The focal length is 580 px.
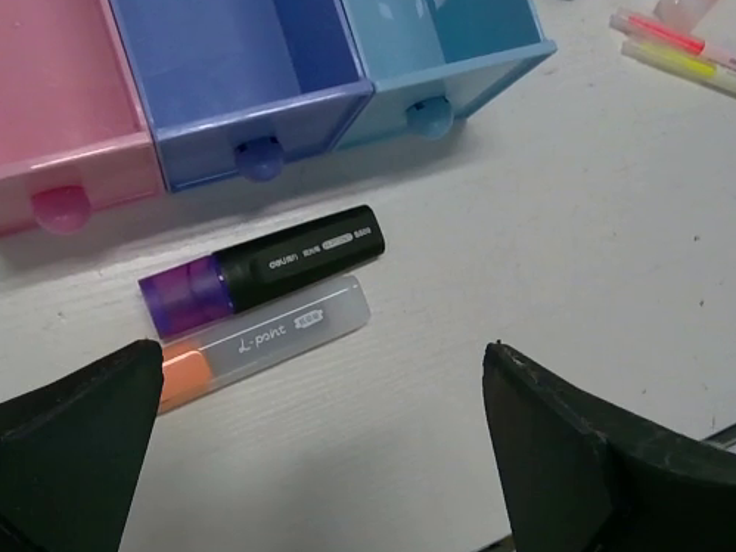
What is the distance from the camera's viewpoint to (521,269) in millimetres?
288

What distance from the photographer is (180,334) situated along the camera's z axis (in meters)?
0.231

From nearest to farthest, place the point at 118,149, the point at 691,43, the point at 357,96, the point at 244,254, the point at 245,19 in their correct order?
the point at 118,149, the point at 357,96, the point at 244,254, the point at 245,19, the point at 691,43

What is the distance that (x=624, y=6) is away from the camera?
1.048 ft

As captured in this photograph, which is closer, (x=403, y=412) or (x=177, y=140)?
(x=177, y=140)

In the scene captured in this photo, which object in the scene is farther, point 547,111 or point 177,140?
point 547,111

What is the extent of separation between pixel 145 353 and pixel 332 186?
5.70 inches

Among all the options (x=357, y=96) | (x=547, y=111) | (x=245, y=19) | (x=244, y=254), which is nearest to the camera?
(x=357, y=96)

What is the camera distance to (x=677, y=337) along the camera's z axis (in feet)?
1.019

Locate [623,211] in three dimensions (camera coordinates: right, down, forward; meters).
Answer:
(0.133, -0.033, 0.308)

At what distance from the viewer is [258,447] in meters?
0.246

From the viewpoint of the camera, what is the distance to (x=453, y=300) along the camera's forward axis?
277 millimetres

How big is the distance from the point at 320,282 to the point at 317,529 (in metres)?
0.108

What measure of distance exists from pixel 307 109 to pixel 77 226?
0.092 m

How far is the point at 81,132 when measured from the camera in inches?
9.17

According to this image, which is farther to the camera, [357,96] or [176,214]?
[176,214]

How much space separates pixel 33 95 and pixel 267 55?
99mm

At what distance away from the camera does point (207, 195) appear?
24.9 cm

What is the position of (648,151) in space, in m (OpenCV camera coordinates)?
(0.149, -0.066, 0.315)

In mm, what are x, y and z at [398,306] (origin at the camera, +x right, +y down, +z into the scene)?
(14, 14, 269)

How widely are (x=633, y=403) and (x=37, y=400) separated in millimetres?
283

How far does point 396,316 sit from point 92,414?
6.83 inches

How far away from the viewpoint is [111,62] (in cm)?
23.8
